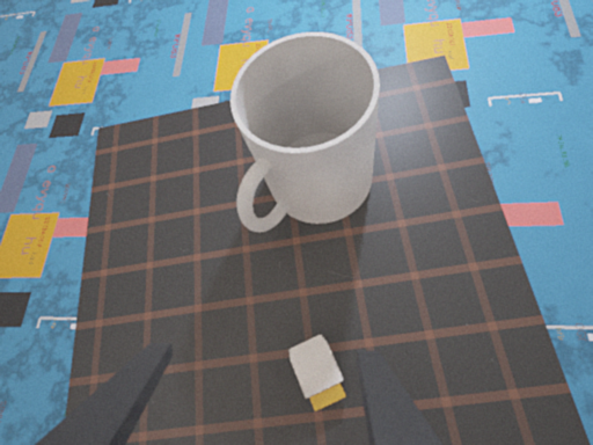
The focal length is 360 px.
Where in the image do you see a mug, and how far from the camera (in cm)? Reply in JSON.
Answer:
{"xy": [302, 112], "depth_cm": 29.8}

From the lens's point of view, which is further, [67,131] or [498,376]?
[67,131]

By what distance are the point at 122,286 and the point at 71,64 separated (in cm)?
29.6

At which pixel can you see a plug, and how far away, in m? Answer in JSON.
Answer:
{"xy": [317, 372], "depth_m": 0.245}

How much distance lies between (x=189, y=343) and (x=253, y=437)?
0.272 ft

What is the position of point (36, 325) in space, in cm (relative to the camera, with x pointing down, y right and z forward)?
(8.9, -22.5, 30.8)

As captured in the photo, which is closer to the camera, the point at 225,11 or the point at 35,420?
the point at 35,420

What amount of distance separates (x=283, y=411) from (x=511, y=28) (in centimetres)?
39.7

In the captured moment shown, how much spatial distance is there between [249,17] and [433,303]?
1.181ft

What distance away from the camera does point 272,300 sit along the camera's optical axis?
0.923ft

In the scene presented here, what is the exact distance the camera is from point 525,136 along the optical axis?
0.301 m

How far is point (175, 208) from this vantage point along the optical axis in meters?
0.327

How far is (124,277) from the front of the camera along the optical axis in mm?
309

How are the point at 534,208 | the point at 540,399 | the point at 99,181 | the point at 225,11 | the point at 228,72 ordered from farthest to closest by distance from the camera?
the point at 225,11, the point at 228,72, the point at 99,181, the point at 534,208, the point at 540,399

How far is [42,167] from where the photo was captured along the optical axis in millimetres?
373

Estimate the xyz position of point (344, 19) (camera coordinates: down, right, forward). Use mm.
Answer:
(-218, 51, 382)

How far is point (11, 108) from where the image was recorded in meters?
0.413

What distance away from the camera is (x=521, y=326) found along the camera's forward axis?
0.812ft

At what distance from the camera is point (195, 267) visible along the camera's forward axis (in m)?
0.302
